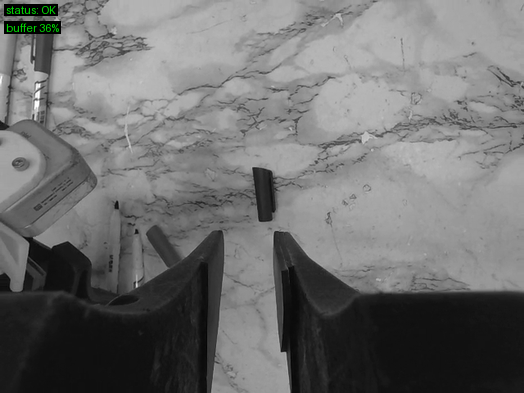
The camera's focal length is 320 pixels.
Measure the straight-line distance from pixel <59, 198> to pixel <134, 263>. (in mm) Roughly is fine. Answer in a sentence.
I get 141 mm.
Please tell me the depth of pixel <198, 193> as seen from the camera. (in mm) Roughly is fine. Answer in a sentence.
Its depth is about 262 mm.
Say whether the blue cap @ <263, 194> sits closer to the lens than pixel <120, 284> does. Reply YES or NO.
YES
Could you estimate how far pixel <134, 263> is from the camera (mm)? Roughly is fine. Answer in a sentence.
Pixel <134, 263> sits about 272 mm away.
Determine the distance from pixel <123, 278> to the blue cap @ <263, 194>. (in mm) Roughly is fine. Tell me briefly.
approx 146 mm
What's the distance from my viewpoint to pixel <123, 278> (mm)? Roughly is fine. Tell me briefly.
Somewhere near 279 mm.
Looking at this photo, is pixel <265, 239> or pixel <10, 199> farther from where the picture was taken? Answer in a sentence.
The farther one is pixel <265, 239>.
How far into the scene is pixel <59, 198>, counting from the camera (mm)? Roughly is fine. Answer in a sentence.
Its depth is about 143 mm.
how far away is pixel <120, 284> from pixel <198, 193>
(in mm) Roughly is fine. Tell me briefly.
Estimated: 107 mm.
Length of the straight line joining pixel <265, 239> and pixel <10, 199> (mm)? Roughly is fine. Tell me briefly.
Roughly 166 mm in a straight line.
